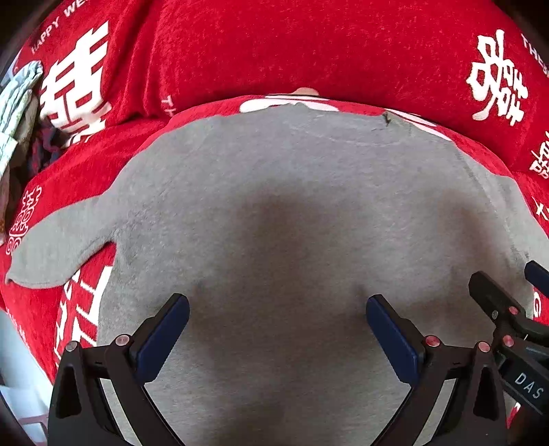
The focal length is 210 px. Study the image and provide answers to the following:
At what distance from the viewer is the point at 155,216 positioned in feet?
0.51

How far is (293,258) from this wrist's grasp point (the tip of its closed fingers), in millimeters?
23

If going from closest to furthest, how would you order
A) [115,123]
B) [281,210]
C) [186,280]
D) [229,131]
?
[186,280], [281,210], [229,131], [115,123]

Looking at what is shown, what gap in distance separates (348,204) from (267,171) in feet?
0.24

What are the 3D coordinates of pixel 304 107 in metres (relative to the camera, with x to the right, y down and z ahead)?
(0.036, -0.165, 0.240)

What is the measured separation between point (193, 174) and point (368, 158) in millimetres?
167

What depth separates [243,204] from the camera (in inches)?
6.27

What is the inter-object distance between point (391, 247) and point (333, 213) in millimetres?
50

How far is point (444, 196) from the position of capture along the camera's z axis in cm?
15.6

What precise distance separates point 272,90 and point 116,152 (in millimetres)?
281

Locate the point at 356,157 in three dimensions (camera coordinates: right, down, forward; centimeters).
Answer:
(7.7, -7.3, 18.3)

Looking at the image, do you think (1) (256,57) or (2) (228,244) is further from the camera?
(1) (256,57)

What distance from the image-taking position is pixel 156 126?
0.33m

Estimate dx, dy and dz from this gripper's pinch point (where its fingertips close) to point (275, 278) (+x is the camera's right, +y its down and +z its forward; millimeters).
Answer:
(0, -7, 0)

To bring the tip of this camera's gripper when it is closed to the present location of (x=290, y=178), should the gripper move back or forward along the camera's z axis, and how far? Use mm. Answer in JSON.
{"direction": "forward", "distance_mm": 41}

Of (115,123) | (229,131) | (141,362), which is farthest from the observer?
(115,123)

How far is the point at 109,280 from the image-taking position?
12.7 centimetres

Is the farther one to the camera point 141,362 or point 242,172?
point 242,172

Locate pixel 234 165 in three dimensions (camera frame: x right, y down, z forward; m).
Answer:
(-0.038, -0.063, 0.183)

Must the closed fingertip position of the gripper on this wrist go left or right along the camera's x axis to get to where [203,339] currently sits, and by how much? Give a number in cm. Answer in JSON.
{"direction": "left", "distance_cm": 4.4}

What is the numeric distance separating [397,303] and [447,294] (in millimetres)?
47

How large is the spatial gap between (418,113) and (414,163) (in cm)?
17.1

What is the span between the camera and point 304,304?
0.398 feet

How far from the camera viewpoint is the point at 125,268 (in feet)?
0.43

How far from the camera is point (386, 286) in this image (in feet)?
0.40

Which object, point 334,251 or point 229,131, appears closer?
point 334,251

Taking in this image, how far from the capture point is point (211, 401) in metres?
0.10
